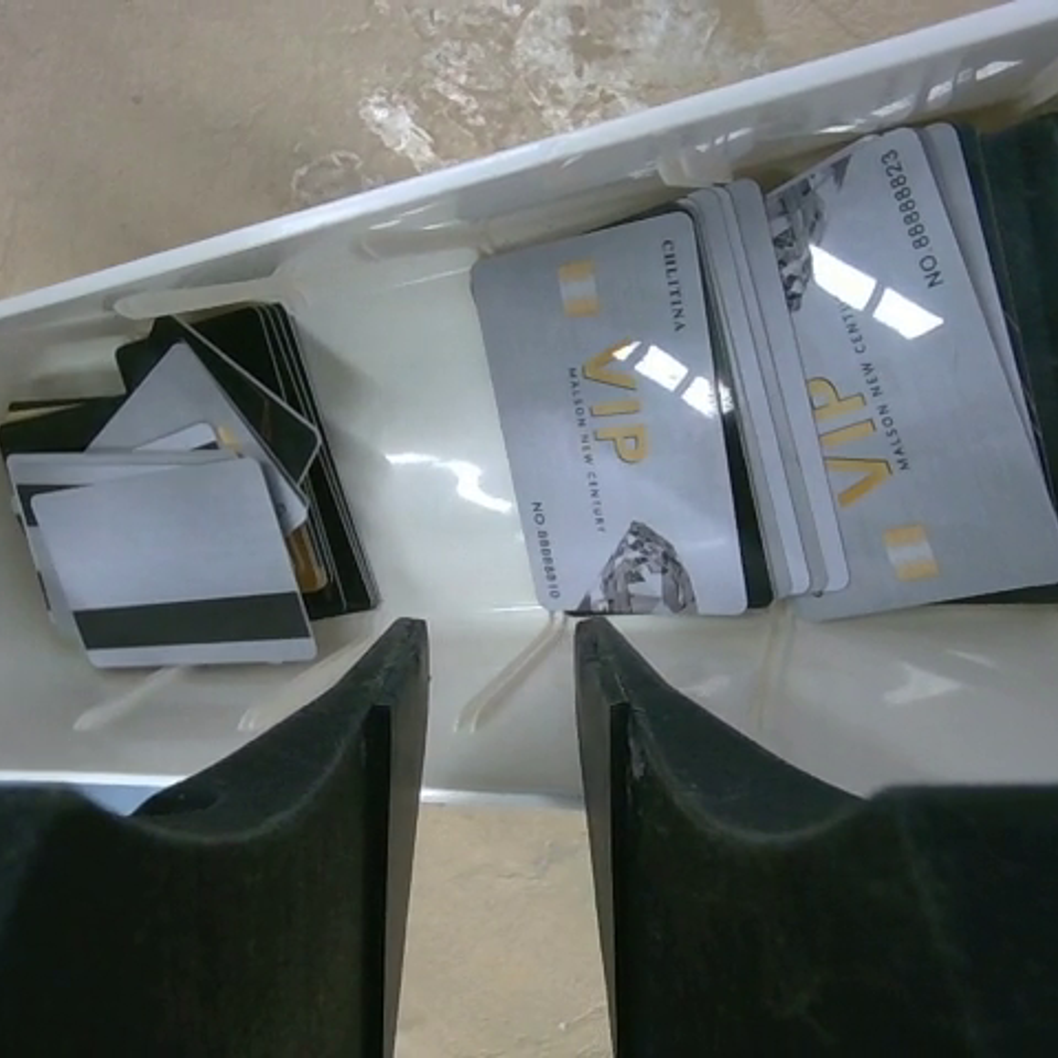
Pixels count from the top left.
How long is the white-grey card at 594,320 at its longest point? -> 8.4 cm
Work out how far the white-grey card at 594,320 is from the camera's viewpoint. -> 18.7 cm
